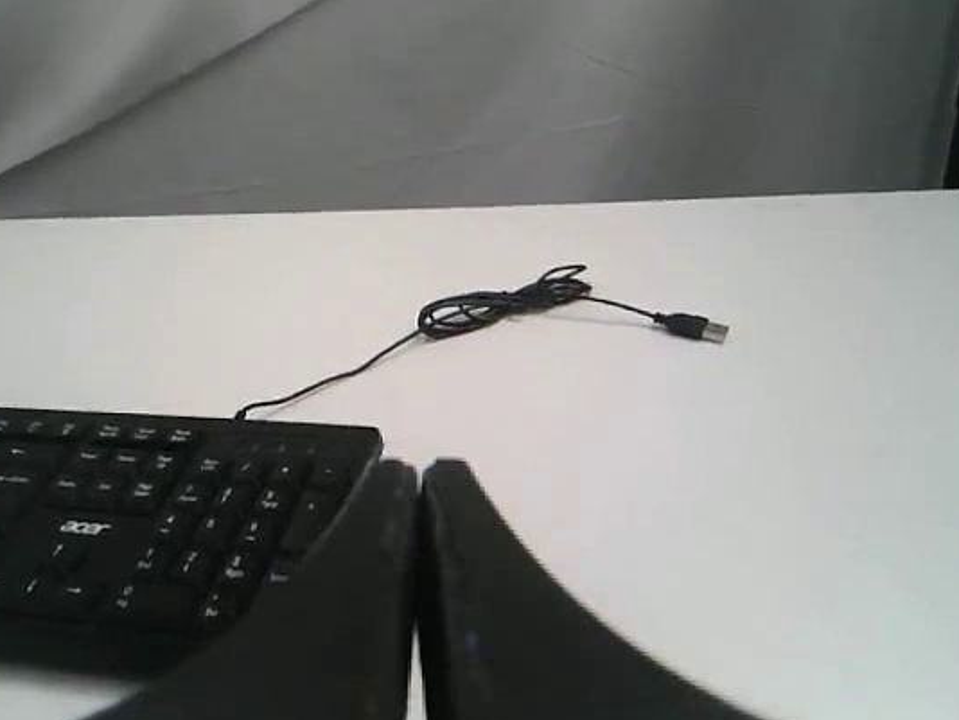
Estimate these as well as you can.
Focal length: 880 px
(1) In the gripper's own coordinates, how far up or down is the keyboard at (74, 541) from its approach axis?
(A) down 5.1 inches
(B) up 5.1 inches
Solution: A
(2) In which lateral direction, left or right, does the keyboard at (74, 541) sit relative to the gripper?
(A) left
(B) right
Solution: A
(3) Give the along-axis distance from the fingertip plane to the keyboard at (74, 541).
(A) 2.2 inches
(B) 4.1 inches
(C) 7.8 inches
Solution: C
